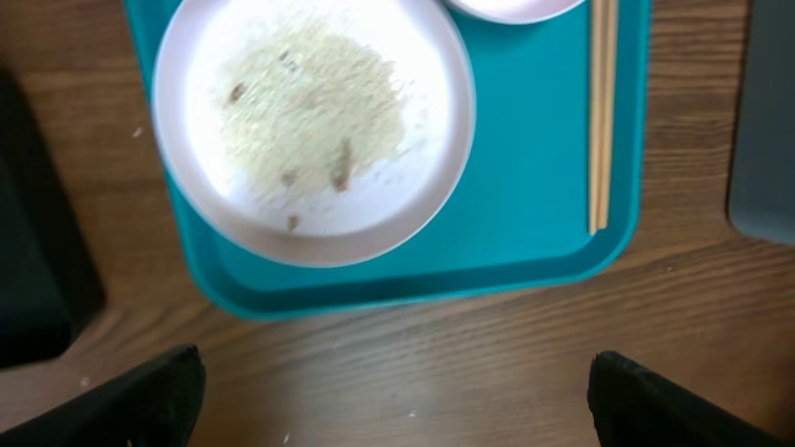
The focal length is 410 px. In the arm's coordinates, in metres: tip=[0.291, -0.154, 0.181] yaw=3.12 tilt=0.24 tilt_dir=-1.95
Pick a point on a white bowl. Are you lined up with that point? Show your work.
White bowl: pixel (360, 221)
Where the gripper would land: (374, 212)
Error right in the picture ≈ -0.009 m
Error up in the picture ≈ -0.007 m
Picture right, in the arm's axes = (cos(yaw), sin(yaw)) = (cos(3.12), sin(3.12)) = (-1.000, 0.022)
Picture up, in the arm's axes = (-sin(yaw), cos(yaw)) = (-0.022, -1.000)
Move = error right × picture right + error up × picture up = -0.009 × (-1.000, 0.022) + (-0.007) × (-0.022, -1.000) = (0.009, 0.007) m
Target = tip + move = (0.291, -0.154) + (0.009, 0.007) = (0.300, -0.147) m
Length of the move = √(0.009² + 0.007²) = 0.011 m
Lined up (within 0.02 m)? 0.011 < 0.02, so yes
